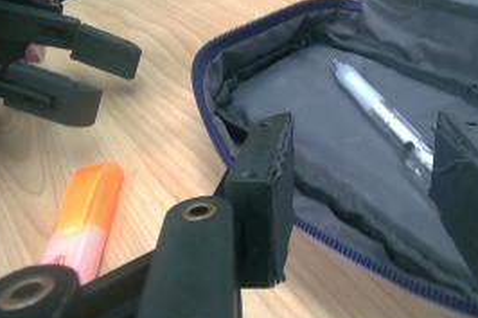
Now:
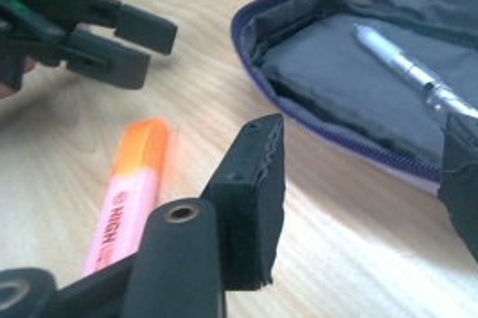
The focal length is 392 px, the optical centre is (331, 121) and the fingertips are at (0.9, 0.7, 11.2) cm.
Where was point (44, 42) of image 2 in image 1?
out of view
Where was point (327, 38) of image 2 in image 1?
[303, 75]
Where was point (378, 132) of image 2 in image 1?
[349, 201]
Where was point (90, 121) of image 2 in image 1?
[42, 154]
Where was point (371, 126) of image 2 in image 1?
[341, 192]
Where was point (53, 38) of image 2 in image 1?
out of view
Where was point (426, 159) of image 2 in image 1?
[401, 240]
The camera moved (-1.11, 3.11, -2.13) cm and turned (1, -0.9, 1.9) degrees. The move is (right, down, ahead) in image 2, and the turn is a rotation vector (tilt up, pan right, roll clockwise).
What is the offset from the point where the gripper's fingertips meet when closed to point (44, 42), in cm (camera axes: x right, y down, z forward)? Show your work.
Match in image 1: out of view, so can't triangulate
Depth ≈ 20.2 cm
Right of the camera ≈ -15.0 cm
Down from the camera ≈ -4.1 cm
Offset = (right, down, depth) - fingertips = (-15.0, -4.1, 20.2) - (0.9, 0.7, 11.2) = (-15.9, -4.8, 9.0) cm
Would the fingertips close on that exact spot? no
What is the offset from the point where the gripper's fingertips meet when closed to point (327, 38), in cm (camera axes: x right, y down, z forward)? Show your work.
Match in image 1: (303, 75)
Lens distortion: small
With the camera's turn undone = (303, 75) rotated by (-1, 0.9, -1.9) degrees = (308, 83)
Parallax in y = 83 - 38 = 45 px
Pixels from centre = 83 - 121 = -38 px
Depth = (focal length · move down - pixels from centre · move ahead) / parallax = (392 · 3.11 - (-38) · (-2.13)) / 45 = (1219.12 - 80.94) / 45 = 1138.18 / 45 = 25.3 cm
Right of the camera = (x - centre x) · depth / focal length = (327 - 331) · 25.3 / 392 = -0.3 cm
Down from the camera = (y - centre y) · depth / focal length = (38 - 121) · 25.3 / 392 = -5.4 cm
Offset = (right, down, depth) - fingertips = (-0.3, -5.4, 25.3) - (0.9, 0.7, 11.2) = (-1.2, -6.1, 14.1) cm
Would the fingertips close on that exact spot? no
